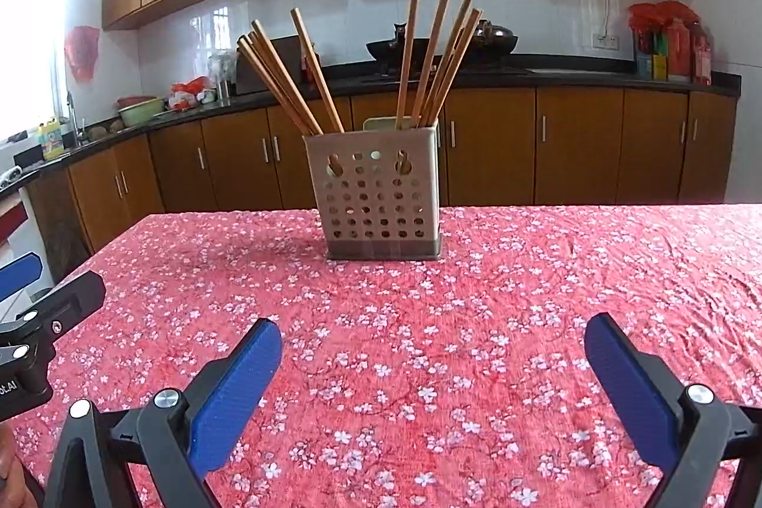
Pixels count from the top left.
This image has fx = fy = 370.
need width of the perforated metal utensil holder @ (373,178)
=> Approx. 132mm
